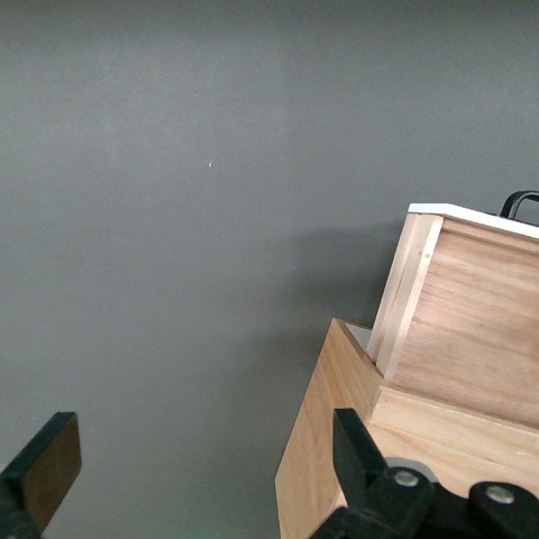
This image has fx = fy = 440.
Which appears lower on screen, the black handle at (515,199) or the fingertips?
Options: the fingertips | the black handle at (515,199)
the fingertips

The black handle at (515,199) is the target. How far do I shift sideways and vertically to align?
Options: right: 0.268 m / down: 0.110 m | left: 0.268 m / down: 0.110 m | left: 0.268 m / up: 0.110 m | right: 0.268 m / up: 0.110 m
right: 0.268 m / up: 0.110 m

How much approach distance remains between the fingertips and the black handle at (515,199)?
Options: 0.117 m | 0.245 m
0.245 m

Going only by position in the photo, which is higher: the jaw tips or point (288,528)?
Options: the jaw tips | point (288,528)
the jaw tips

